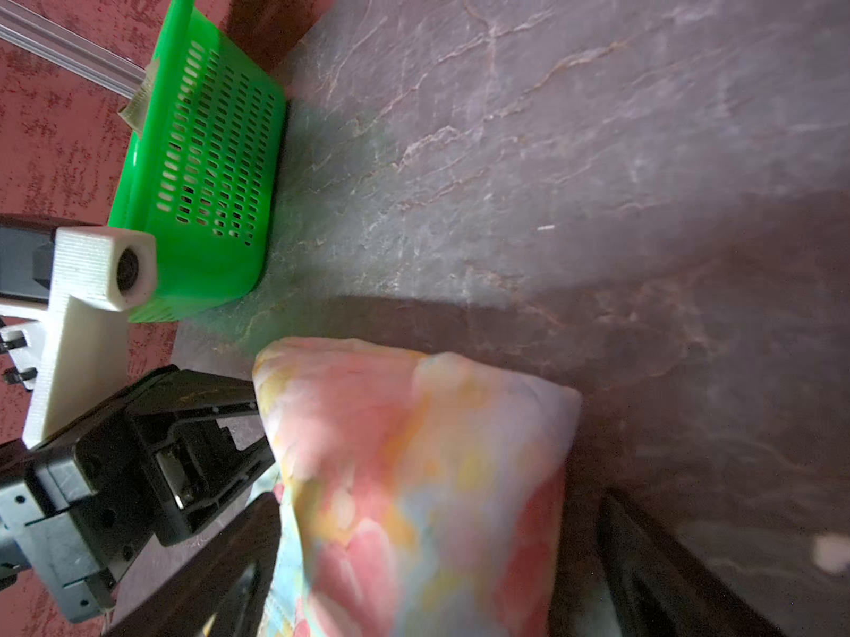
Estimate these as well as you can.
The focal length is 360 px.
| pre-approach end effector alignment for the green perforated basket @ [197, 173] (centimeters; count right and down as positive) | (-17.2, -5.2) |
| fingertip plane to the green perforated basket (centimeters) | 22.0 |
